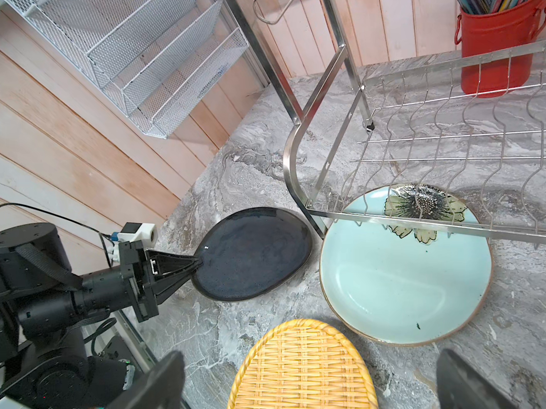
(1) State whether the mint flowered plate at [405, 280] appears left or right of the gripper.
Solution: Right.
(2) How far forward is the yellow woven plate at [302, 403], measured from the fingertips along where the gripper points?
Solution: 10.7 centimeters.
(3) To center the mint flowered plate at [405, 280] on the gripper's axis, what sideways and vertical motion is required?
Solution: 11.6 centimeters right; 11.2 centimeters down.
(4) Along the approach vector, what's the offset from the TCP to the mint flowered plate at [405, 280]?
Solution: 17.8 centimeters.
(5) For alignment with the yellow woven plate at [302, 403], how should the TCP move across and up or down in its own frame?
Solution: 0.5 centimeters left; 21.3 centimeters down.
